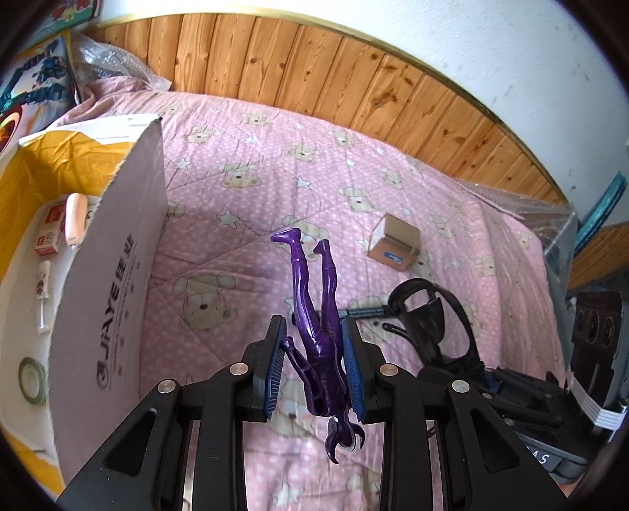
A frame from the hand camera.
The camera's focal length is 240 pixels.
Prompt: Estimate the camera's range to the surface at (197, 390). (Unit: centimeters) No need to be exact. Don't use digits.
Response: Seven centimetres.

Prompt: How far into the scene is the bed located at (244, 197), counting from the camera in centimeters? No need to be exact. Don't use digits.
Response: Twenty-nine centimetres.

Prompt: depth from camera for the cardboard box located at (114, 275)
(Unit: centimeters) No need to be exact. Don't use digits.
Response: Eleven centimetres.

